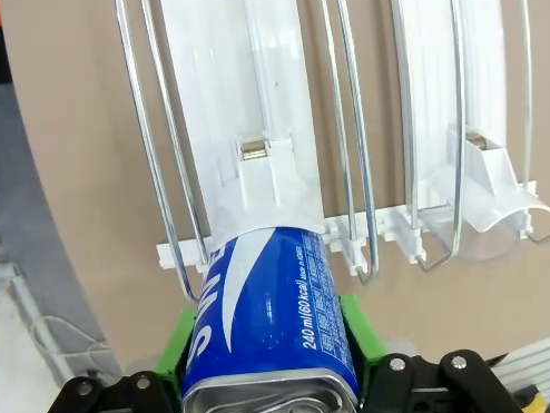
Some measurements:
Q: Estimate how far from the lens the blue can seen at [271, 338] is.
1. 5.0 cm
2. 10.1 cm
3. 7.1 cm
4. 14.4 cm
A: 2. 10.1 cm
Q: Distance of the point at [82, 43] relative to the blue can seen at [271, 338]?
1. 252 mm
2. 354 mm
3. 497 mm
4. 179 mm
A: 4. 179 mm
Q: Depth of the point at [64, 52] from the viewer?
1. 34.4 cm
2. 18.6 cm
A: 2. 18.6 cm
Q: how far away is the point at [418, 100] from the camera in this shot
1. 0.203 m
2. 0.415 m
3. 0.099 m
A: 1. 0.203 m
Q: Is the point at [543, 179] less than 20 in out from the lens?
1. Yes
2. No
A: 1. Yes
